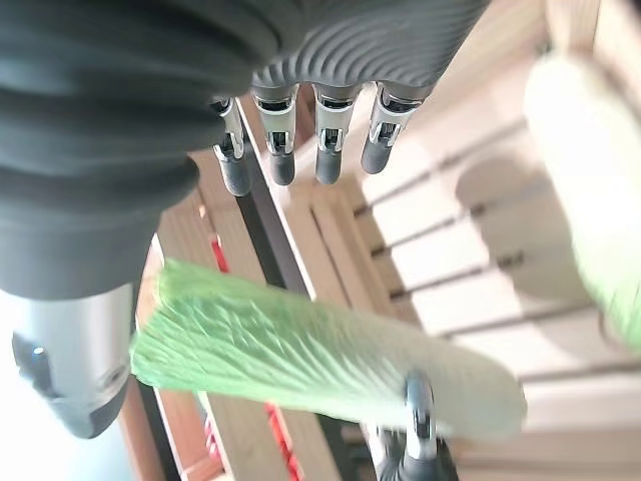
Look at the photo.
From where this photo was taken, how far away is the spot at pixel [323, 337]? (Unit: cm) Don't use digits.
ten centimetres
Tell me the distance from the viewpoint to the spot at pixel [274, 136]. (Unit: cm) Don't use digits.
fifteen centimetres
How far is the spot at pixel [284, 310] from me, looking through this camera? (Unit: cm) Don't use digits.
ten centimetres
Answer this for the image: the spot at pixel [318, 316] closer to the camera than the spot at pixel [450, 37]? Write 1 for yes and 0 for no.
0
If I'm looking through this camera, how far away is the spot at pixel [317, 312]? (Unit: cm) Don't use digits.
eleven centimetres
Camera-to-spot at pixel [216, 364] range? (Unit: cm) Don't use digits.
nine centimetres
